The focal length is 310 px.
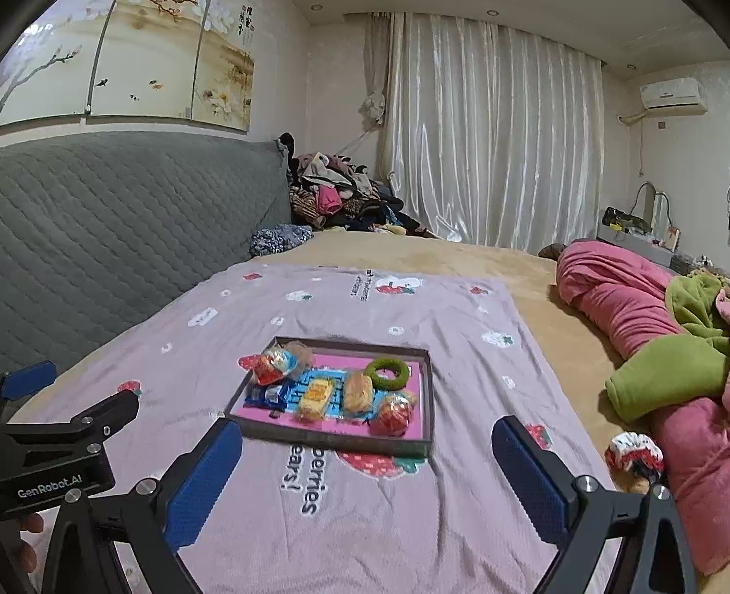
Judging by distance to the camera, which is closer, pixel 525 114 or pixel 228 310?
pixel 228 310

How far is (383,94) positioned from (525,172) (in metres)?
1.472

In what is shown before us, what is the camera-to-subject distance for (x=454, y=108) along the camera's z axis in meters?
2.252

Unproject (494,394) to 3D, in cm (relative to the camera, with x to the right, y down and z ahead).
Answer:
(22.9, 16.7, 48.3)

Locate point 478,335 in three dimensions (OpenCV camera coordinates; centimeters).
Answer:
(26.2, 8.4, 66.7)

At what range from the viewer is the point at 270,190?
5.242ft

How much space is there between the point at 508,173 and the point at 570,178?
705 mm

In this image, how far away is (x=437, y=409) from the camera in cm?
45.3

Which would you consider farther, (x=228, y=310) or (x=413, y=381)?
(x=228, y=310)

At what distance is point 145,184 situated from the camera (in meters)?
0.744

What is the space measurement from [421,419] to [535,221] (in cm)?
276.9

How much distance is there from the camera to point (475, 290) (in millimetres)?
931

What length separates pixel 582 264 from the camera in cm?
78.4

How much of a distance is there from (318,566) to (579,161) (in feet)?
11.138

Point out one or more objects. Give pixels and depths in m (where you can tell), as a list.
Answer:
- green ring [387, 372]
- scrunchie [632, 454]
- tray [252, 397]: 0.450 m

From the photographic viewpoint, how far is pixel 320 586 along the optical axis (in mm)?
188

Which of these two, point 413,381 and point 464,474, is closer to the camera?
point 464,474

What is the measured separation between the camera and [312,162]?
80.58 inches
